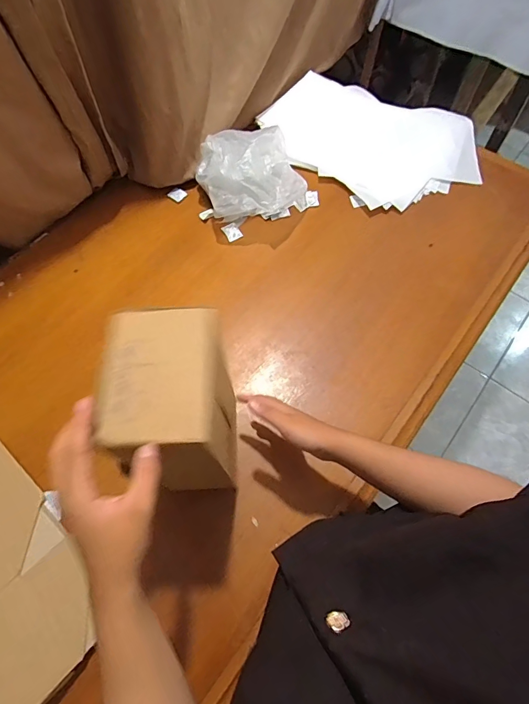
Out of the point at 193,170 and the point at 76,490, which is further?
the point at 193,170

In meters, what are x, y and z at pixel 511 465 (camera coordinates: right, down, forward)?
(0.808, 0.372, 1.294)

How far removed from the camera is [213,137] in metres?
0.732

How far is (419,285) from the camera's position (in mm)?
713

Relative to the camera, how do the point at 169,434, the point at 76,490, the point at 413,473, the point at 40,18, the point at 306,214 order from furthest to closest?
the point at 306,214
the point at 40,18
the point at 413,473
the point at 169,434
the point at 76,490

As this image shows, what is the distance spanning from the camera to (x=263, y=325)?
27.65 inches

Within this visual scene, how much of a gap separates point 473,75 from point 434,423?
3.943 ft

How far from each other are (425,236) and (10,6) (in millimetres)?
709

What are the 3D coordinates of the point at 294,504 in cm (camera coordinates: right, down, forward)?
(4.3, 22.0, 56.9)

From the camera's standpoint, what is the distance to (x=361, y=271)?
0.735m

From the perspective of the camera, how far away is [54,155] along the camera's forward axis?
0.666 meters

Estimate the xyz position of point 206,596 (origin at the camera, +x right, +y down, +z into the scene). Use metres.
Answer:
(-0.077, 0.325, 0.526)

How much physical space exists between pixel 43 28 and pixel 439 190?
2.290ft

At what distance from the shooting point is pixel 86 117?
0.641 metres

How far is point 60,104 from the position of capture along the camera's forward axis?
611 millimetres

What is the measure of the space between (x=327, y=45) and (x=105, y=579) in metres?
1.141

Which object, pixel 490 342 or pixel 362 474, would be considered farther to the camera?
pixel 490 342

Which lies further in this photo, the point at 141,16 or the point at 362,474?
the point at 141,16

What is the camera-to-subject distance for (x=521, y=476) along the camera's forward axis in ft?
4.219

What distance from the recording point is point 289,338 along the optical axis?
0.681 meters

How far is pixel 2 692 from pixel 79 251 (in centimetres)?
65.7

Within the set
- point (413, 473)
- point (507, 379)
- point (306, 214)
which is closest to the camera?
point (413, 473)

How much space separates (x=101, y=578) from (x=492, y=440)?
1.347m
